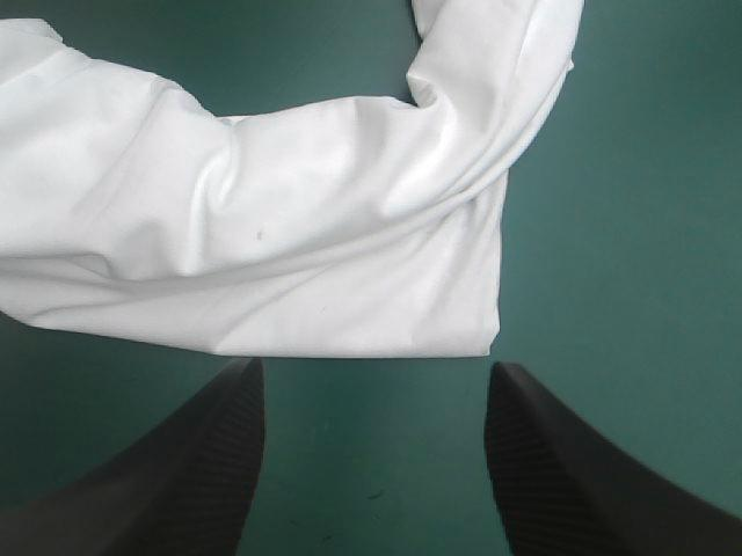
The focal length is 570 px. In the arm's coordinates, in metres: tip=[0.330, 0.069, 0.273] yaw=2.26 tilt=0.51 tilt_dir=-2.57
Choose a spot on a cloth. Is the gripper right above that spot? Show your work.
Cloth: pixel (328, 228)
Going straight down, the gripper lands at: (347, 361)
Offset right in the picture ~ -0.012 m
Offset up in the picture ~ 0.066 m
Picture right, in the arm's axes = (cos(yaw), sin(yaw)) = (cos(2.26), sin(2.26)) = (-0.636, 0.772)
Picture up, in the arm's axes = (-sin(yaw), cos(yaw)) = (-0.772, -0.636)
Move = offset right * picture right + offset up * picture up = -0.012 * (-0.636, 0.772) + 0.066 * (-0.772, -0.636) = (-0.043, -0.051) m
Target = tip + move = (0.330, 0.069) + (-0.043, -0.051) = (0.287, 0.018) m
Distance to move = sqrt((-0.043)**2 + (-0.051)**2) = 0.067 m
Lined up (within 0.02 m)? 0.067 >= 0.02, so no
